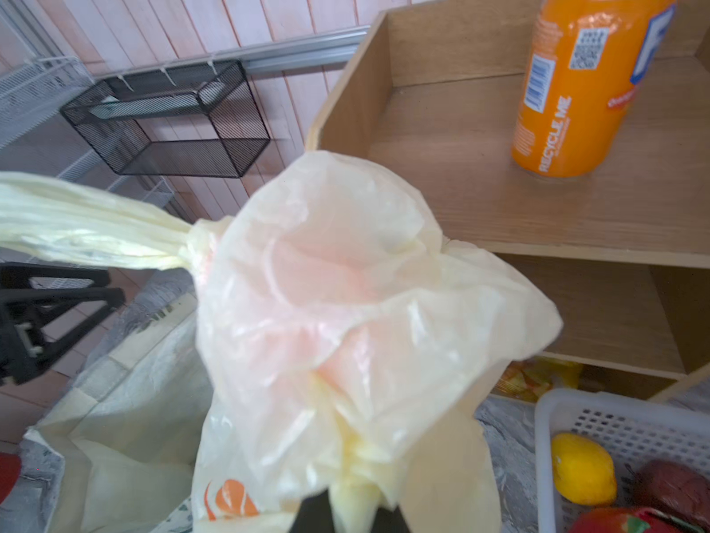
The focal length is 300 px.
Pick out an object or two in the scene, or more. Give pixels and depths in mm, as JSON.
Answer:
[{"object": "white basket", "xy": [606, 407], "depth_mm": 338}]

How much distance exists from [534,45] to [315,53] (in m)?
0.337

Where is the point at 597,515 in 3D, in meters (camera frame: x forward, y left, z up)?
(0.319, -0.247, -0.237)

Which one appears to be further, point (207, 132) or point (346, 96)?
point (207, 132)

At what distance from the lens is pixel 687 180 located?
219mm

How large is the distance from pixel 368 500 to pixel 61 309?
329 mm

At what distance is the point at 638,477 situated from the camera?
0.348 meters

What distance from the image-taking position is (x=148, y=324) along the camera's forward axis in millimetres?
355

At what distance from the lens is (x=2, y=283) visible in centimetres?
25.7

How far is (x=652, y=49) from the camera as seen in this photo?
0.563 ft

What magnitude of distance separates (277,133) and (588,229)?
549mm

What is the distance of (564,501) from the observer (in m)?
0.362

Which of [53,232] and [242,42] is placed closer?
[53,232]

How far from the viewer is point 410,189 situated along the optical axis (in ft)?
0.295

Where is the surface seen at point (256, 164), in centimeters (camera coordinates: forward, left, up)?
(66.9, 22.7, 22.0)

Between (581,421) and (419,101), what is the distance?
15.85 inches

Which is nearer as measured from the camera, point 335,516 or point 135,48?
point 335,516

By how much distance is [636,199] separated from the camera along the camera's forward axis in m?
0.218
